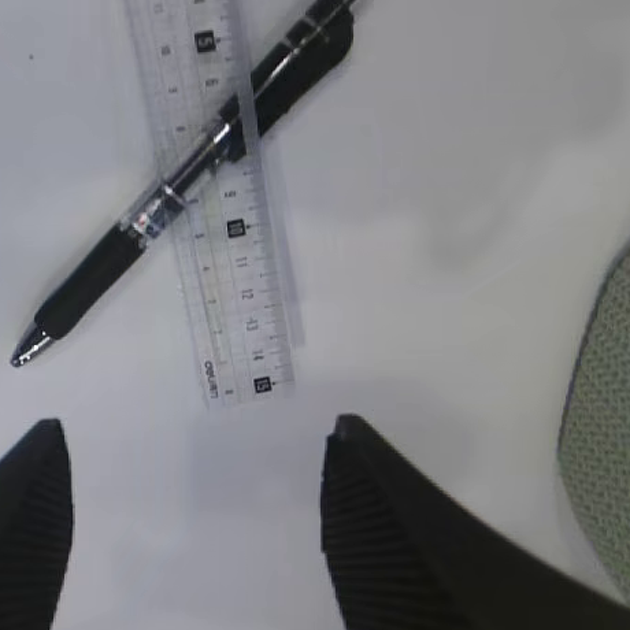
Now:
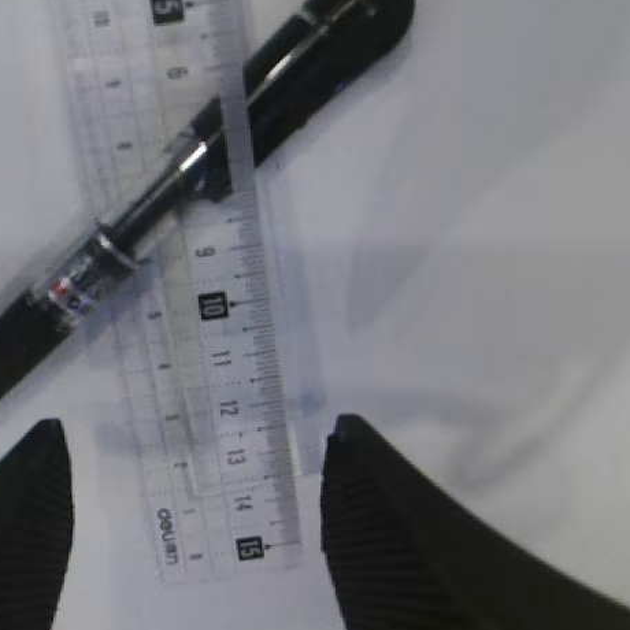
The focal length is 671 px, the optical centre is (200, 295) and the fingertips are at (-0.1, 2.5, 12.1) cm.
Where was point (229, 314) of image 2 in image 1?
[245, 233]
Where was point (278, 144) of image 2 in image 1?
[272, 124]
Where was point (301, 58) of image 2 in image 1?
[285, 69]
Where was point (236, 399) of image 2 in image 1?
[251, 288]
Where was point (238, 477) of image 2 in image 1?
[254, 338]
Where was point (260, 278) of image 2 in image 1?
[264, 209]
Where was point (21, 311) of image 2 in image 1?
[114, 235]
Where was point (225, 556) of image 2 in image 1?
[247, 391]
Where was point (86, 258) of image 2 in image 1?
[157, 201]
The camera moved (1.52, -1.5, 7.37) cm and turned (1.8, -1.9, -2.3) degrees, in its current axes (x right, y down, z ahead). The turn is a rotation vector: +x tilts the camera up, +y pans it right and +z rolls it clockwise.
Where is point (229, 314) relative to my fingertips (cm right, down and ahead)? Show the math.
Match in image 1: (245, 233)
Lens distortion: small
Without the rotation = (245, 233) rotated by (-1.8, 1.9, 2.3) degrees = (269, 256)
Disparity in y = 256 − 314 = -58 px
Pixels from centre = 256 − 295 = -39 px
Depth = (focal length × move down − pixels from centre × move ahead) ÷ disparity = (671 × (-1.5) − (-39) × 7.37) ÷ (-58) = (-1006.5 − (-287.43)) ÷ (-58) = -719.07 ÷ (-58) = 12.4 cm
Right of the camera = (x − centre x) × depth ÷ focal length = (229 − 200) × 12.4 ÷ 671 = 0.5 cm
Down from the camera = (y − centre y) × depth ÷ focal length = (314 − 295) × 12.4 ÷ 671 = 0.4 cm
From the fingertips = (right, down, depth) − fingertips = (0.5, 0.4, 12.4) − (-0.1, 2.5, 12.1) = (0.6, -2.1, 0.3) cm
Between the fingers? no
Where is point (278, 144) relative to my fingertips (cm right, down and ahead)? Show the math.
Match in image 1: (272, 124)
Lens distortion: small
Without the rotation = (272, 124) rotated by (-1.8, 1.9, 2.3) degrees = (300, 149)
Disparity in x = 300 − 278 = 22 px
Pixels from centre = 300 − 200 = 100 px
Depth = (focal length × move right − pixels from centre × move ahead) ÷ disparity = (671 × 1.52 − 100 × 7.37) ÷ 22 = (1019.92 − 737) ÷ 22 = 282.92 ÷ 22 = 12.9 cm
Right of the camera = (x − centre x) × depth ÷ focal length = (278 − 200) × 12.9 ÷ 671 = 1.5 cm
Down from the camera = (y − centre y) × depth ÷ focal length = (144 − 295) × 12.9 ÷ 671 = -2.9 cm
From the fingertips = (right, down, depth) − fingertips = (1.5, -2.9, 12.9) − (-0.1, 2.5, 12.1) = (1.6, -5.4, 0.8) cm
Between the fingers? no
